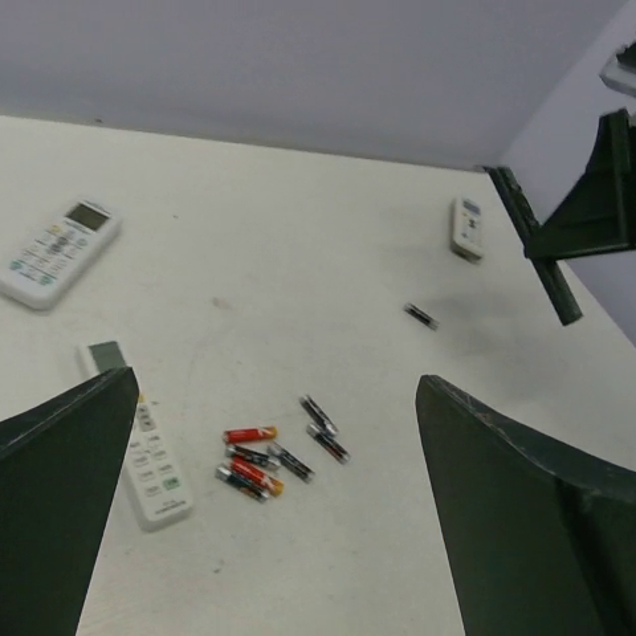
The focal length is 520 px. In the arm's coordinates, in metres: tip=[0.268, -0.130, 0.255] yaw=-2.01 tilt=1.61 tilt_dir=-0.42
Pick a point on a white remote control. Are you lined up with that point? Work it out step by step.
White remote control: pixel (60, 252)
Going straight down, the gripper lands at: (127, 595)
Gap right in the picture ≈ -0.113 m
Gap up in the picture ≈ 0.241 m
Picture right, in the arm's axes = (cos(yaw), sin(yaw)) = (cos(-2.01), sin(-2.01)) = (-0.425, -0.905)
Picture up, in the arm's axes = (-sin(yaw), cos(yaw)) = (0.905, -0.425)
Move = gap right × picture right + gap up × picture up = -0.113 × (-0.425, -0.905) + 0.241 × (0.905, -0.425) = (0.266, 0.000) m
New position = tip + move = (0.268, -0.130) + (0.266, 0.000) = (0.534, -0.130) m
Distance to move = √(0.266² + 0.000²) = 0.266 m
Lined up (within 0.02 m)? 0.266 ≥ 0.02, so no
